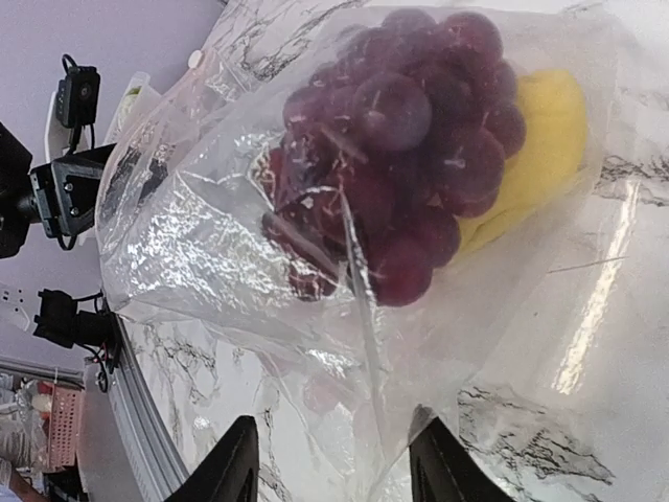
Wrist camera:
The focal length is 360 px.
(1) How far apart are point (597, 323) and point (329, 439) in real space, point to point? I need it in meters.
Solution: approx. 0.147 m
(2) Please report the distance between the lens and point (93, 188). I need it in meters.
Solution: approx. 0.251 m
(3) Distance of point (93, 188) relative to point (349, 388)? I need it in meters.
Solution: approx. 0.248 m
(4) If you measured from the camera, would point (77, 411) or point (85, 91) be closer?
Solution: point (85, 91)
